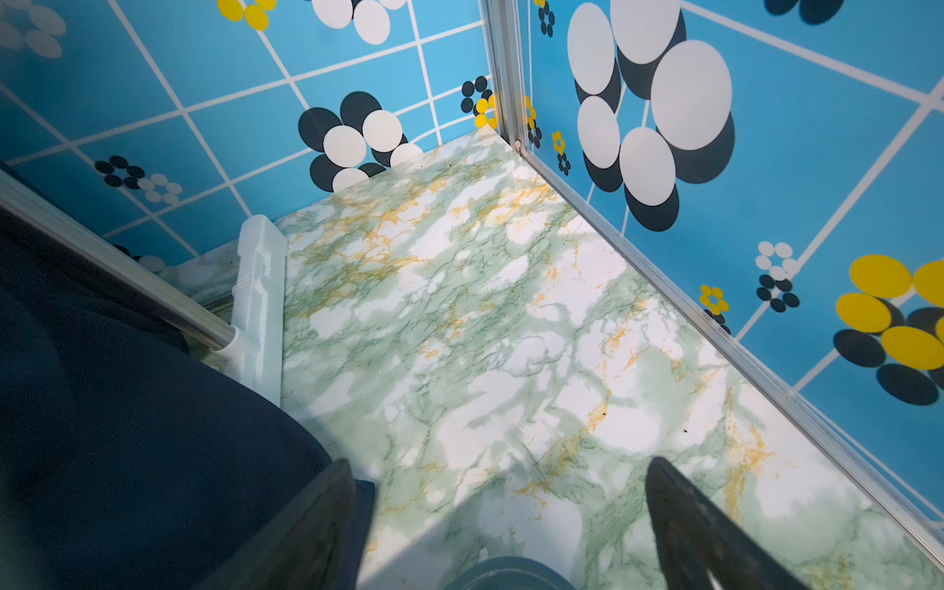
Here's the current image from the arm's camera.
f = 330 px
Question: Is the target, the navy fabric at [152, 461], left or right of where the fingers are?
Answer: Left.

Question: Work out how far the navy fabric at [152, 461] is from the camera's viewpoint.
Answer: 178 mm.

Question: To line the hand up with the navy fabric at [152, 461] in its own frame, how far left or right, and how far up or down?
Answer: Left: 184 mm, down: 69 mm.

